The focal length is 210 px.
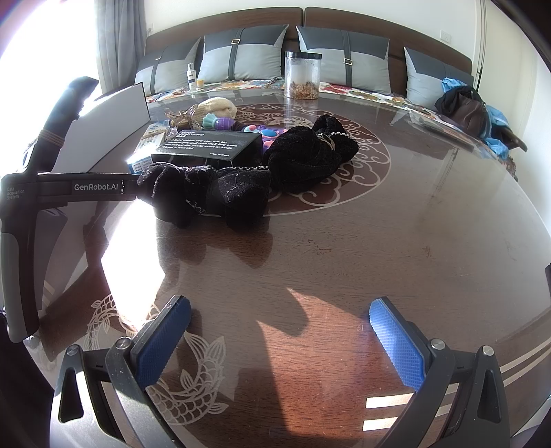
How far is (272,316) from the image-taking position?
0.363ft

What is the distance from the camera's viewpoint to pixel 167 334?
0.08 m

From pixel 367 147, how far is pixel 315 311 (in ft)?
0.75

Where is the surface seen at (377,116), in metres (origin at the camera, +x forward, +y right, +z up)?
(0.355, 0.204, 0.248)

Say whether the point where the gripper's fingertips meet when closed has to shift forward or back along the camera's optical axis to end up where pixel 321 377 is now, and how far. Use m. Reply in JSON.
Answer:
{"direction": "back", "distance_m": 0.041}

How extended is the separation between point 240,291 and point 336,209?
9.8 centimetres

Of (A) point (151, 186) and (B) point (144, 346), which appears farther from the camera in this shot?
(A) point (151, 186)

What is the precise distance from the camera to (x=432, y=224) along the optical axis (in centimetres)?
15.6

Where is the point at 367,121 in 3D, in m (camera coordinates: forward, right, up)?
(0.324, 0.164, 0.212)

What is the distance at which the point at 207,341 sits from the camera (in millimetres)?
100

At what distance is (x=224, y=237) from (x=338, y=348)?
103 mm

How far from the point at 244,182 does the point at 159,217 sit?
0.219ft

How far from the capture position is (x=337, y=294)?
0.388ft

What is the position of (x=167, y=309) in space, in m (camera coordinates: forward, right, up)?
(0.088, -0.054, -0.036)

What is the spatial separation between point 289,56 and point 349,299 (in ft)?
1.60

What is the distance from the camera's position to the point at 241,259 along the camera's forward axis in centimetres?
13.5

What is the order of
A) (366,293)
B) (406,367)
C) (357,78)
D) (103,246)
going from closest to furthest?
(406,367)
(366,293)
(103,246)
(357,78)

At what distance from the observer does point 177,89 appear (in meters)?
1.02

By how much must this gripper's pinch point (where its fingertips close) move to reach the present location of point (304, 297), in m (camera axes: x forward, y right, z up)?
(-0.011, 0.014, 0.001)

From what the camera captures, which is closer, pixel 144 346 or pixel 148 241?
pixel 144 346

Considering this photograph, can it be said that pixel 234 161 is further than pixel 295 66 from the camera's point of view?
No

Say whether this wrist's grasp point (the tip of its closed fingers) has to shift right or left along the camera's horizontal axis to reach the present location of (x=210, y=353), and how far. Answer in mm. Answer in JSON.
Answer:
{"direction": "left", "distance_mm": 37}

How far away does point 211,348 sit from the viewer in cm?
9.7

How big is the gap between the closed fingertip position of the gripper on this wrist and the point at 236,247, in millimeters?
43

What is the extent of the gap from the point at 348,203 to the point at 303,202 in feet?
0.13

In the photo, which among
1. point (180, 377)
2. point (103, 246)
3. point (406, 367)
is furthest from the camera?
point (103, 246)

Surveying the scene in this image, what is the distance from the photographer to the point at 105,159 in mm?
260
